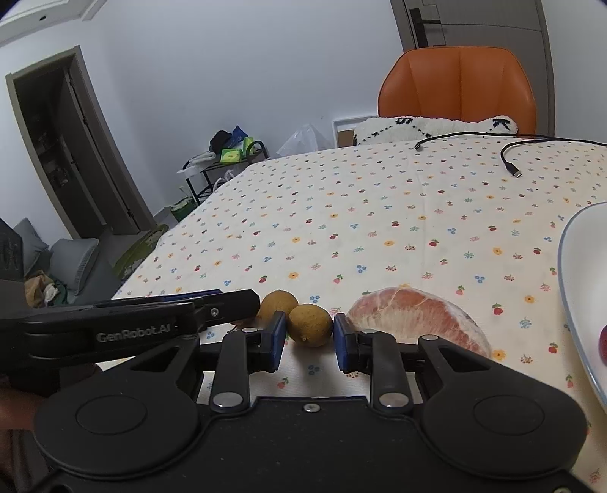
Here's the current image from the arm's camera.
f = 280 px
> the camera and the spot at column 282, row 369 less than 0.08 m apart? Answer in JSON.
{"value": false}
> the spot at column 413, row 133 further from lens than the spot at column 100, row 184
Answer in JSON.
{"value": false}
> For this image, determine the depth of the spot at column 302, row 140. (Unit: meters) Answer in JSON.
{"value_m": 1.450}
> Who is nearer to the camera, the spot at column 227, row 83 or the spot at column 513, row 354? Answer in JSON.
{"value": "spot at column 513, row 354"}
